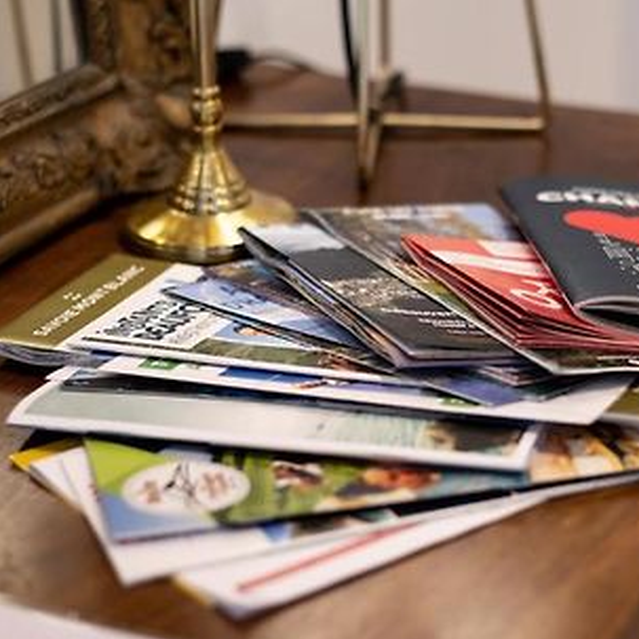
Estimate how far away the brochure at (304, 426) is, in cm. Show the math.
Edges: (18, 403), (534, 450)
Actual span ~ 23.4 cm
Span in pixels = sqrt((534 - 18)**2 + (450 - 403)**2) = 518 px
Focal length ~ 1360 px
Distance from the camera = focal length * actual span / span in pixels = 1360 * 23.4 / 518 = 61.4 cm
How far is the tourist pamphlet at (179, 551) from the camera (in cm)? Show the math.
Edges: (31, 462), (245, 558)
Actual span ~ 9.5 cm
Span in pixels = sqrt((245 - 31)**2 + (558 - 462)**2) = 235 px
Distance from the camera = focal length * actual span / span in pixels = 1360 * 9.5 / 235 = 55.0 cm
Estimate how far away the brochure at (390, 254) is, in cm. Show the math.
Edges: (310, 220), (503, 216)
Actual span ~ 11.6 cm
Span in pixels = sqrt((503 - 310)**2 + (220 - 216)**2) = 193 px
Distance from the camera = focal length * actual span / span in pixels = 1360 * 11.6 / 193 = 81.7 cm
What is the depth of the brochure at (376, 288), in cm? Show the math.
Edges: (251, 226), (473, 365)
Actual span ~ 13.3 cm
Span in pixels = sqrt((473 - 251)**2 + (365 - 226)**2) = 262 px
Distance from the camera = focal length * actual span / span in pixels = 1360 * 13.3 / 262 = 69.0 cm
